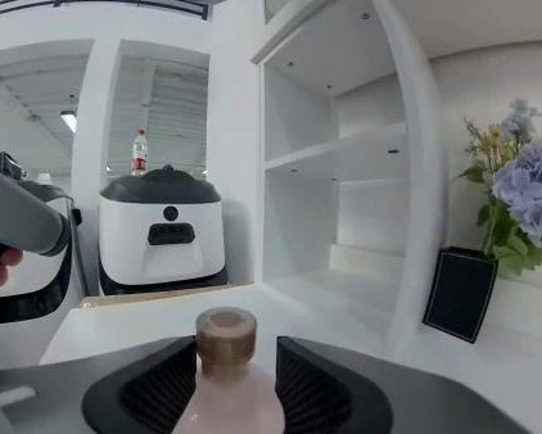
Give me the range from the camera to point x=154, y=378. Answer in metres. It's 0.047 m away.
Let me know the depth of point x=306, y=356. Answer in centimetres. Around 6.7 cm.
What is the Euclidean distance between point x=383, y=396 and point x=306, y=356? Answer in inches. About 1.3 in.
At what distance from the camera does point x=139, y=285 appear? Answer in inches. Its depth is about 16.6 in.
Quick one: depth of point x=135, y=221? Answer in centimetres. The camera is 42.3 cm from point x=135, y=221.
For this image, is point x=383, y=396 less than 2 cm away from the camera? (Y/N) N.
